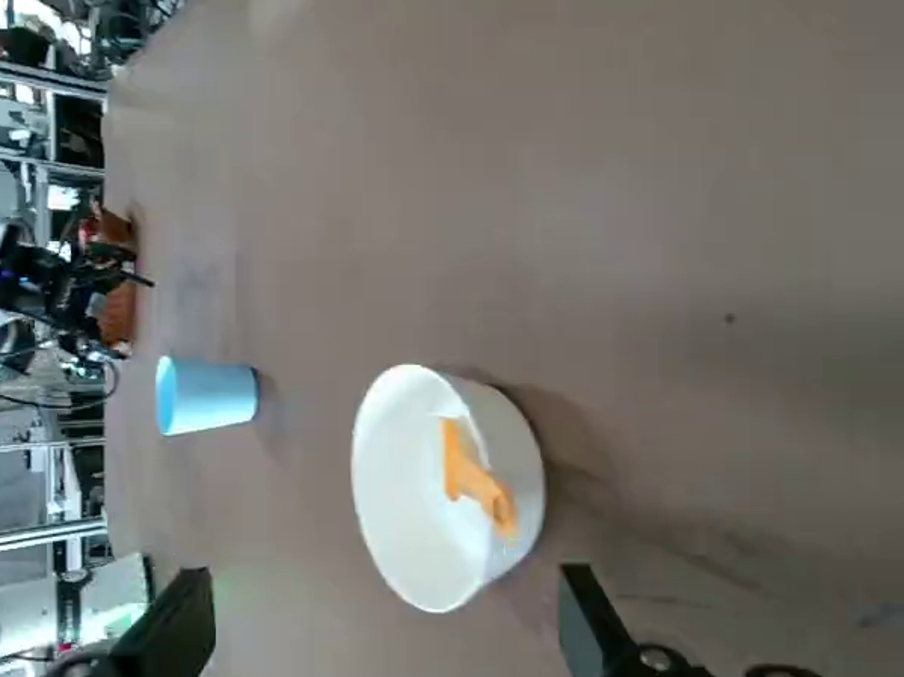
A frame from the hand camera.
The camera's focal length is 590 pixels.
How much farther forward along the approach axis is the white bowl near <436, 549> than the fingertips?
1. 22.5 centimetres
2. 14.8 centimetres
2
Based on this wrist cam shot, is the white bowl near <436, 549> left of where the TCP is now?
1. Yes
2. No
2
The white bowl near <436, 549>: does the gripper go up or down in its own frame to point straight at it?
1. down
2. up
1
